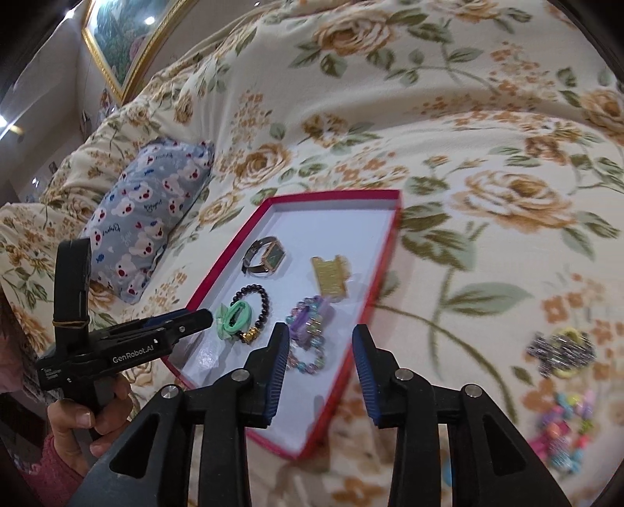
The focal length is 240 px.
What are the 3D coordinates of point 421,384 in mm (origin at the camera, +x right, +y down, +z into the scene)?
(36, 41, 71)

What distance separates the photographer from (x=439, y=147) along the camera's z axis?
314 mm

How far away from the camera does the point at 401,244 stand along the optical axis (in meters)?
0.25

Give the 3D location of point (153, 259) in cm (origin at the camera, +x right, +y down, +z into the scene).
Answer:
(-45.7, -2.3, 56.2)

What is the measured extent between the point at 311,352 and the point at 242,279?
6.03 inches

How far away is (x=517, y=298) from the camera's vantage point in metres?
0.14

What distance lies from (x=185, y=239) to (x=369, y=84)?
570mm

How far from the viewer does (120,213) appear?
0.48 metres

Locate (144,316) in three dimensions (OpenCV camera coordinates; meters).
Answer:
(-0.373, 0.106, 0.415)

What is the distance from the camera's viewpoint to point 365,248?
260 mm

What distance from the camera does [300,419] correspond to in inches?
6.44

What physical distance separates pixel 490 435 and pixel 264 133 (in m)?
0.64

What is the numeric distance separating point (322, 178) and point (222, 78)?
45.5cm

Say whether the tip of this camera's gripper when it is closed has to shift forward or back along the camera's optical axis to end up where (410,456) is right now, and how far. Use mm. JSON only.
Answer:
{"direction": "back", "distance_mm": 86}

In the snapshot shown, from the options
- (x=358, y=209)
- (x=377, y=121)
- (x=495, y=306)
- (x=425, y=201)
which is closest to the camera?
(x=495, y=306)

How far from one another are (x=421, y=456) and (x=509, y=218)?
0.817ft

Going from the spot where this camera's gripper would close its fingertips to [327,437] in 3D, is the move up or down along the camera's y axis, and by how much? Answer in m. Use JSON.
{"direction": "down", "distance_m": 0.088}

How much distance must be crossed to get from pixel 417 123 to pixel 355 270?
13.84 inches

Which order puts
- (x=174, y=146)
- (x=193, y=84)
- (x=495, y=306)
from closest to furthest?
(x=495, y=306) → (x=193, y=84) → (x=174, y=146)

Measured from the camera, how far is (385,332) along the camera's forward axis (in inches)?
7.38

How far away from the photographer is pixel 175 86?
613 mm

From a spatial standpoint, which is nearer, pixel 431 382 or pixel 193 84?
pixel 431 382

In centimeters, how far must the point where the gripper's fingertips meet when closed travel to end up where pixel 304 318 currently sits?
8.2

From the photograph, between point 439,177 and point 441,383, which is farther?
point 439,177

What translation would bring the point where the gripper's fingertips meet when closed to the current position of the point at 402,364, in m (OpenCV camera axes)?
(0.063, 0.037, 0.033)

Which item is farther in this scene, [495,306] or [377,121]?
[377,121]

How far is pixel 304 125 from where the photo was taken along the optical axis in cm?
47.5
